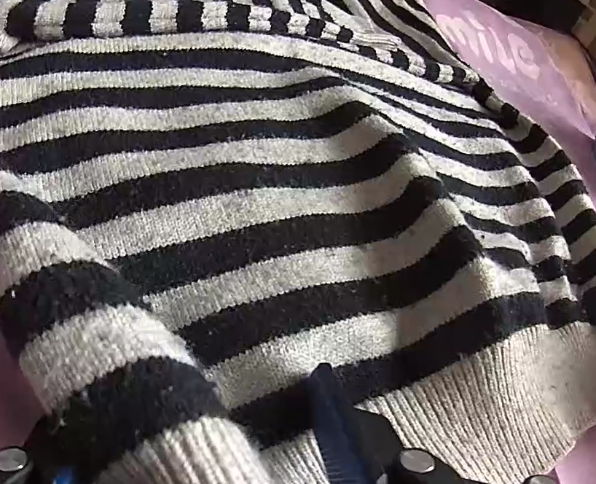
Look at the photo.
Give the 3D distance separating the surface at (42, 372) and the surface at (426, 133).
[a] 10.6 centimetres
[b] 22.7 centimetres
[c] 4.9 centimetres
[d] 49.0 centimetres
[b]
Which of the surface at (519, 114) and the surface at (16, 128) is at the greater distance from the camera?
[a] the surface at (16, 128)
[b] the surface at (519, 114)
[b]
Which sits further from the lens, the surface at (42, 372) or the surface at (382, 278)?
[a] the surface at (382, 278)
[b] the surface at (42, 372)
[a]
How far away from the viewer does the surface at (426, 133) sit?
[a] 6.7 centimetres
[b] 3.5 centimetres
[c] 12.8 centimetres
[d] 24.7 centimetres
[d]
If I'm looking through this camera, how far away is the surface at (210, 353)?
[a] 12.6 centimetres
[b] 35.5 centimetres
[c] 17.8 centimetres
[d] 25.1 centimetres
[a]
